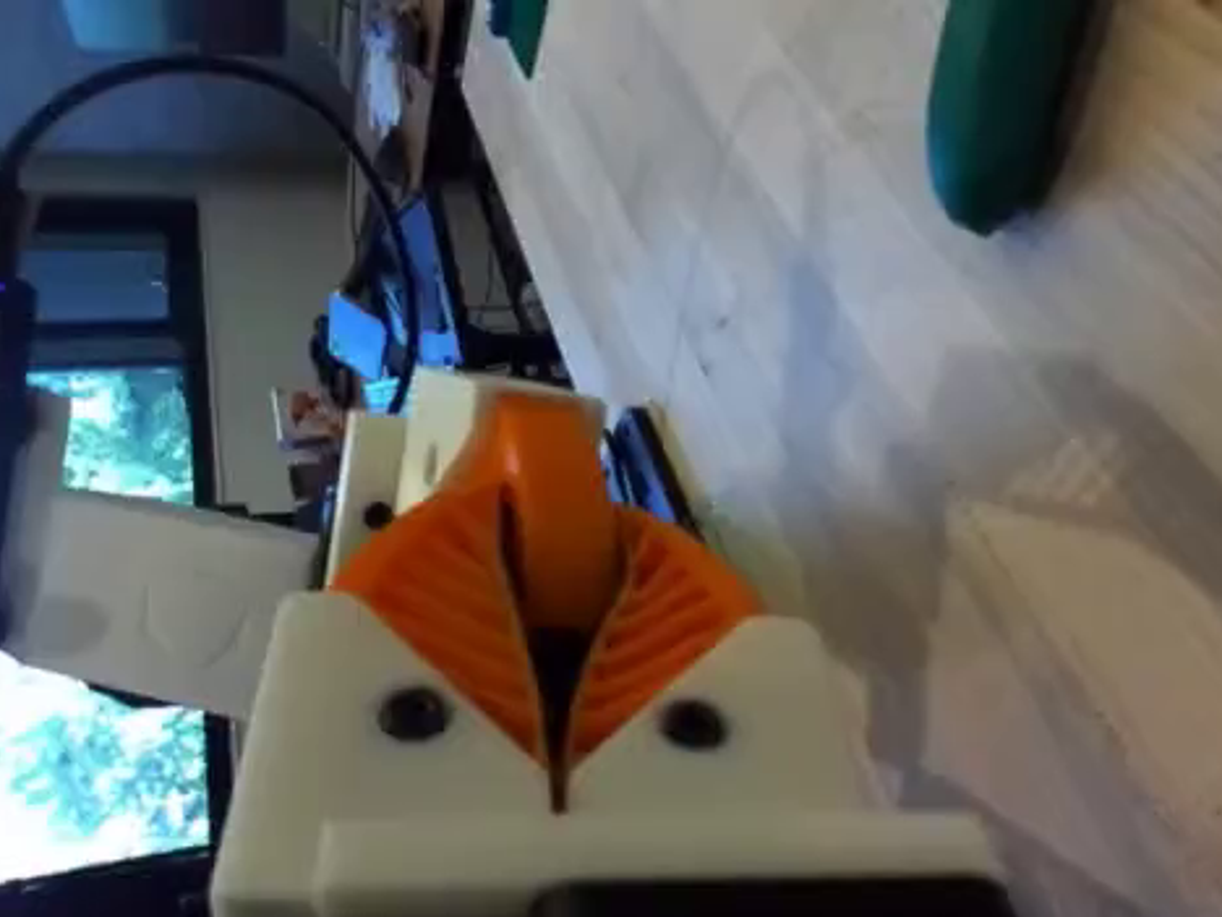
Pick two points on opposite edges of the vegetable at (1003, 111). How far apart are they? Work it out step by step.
Physical size ≈ 3.7 cm
Edge pixels: (929, 96), (1067, 124)
Apparent size = sqrt((1067 - 929)^2 + (124 - 96)^2) = 141 px
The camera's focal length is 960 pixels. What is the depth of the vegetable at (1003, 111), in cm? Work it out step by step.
Depth = focal length * physical size / apparent size = 960 * 3.7 / 141 = 25.2 cm
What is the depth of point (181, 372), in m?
2.365
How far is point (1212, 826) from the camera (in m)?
0.231
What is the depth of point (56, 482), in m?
0.274
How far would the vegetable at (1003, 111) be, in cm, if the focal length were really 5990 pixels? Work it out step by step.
Depth = focal length * physical size / apparent size = 5990 * 3.7 / 141 = 157.2 cm
